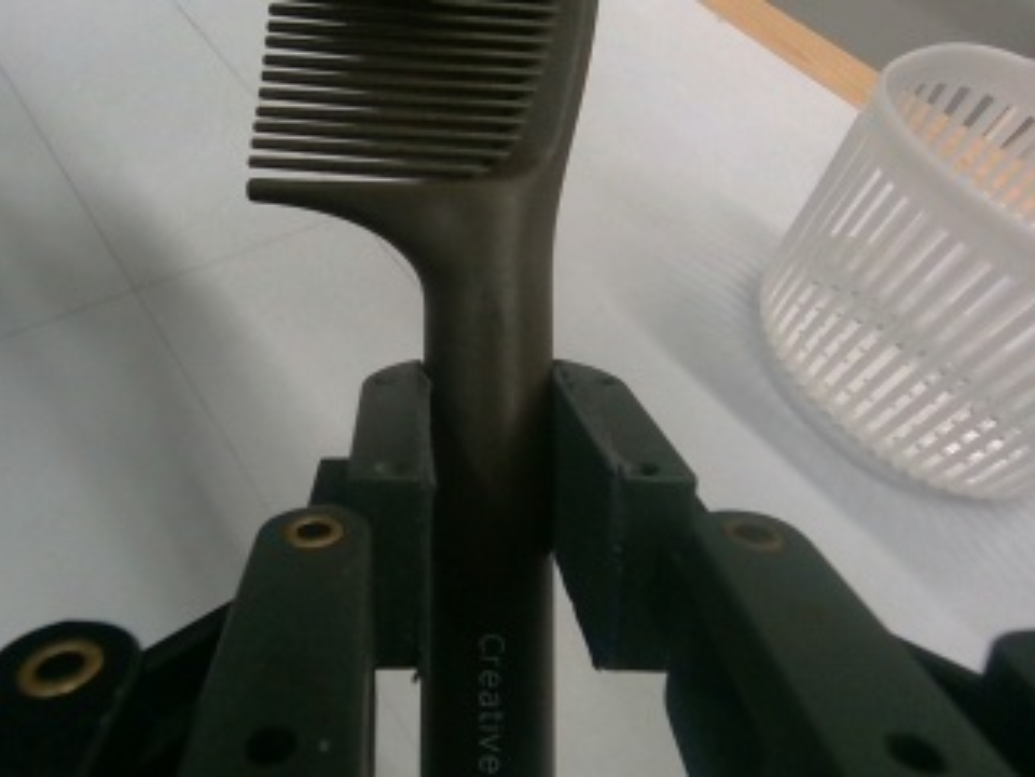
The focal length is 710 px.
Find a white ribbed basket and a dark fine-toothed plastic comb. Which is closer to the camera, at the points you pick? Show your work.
White ribbed basket: at (936, 283), depth ≈ 20.3 cm
Dark fine-toothed plastic comb: at (422, 89), depth ≈ 8.5 cm
Comparison: 8.5 < 20.3
Closer to the camera: dark fine-toothed plastic comb
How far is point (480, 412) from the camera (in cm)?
8.7
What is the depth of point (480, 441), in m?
0.088
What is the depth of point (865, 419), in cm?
24.0
